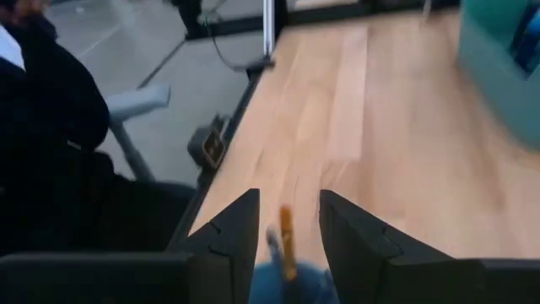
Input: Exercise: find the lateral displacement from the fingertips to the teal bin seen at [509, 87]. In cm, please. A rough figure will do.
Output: Close to 25 cm to the right.
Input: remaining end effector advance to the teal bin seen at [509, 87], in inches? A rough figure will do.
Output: That'd be 8 in.
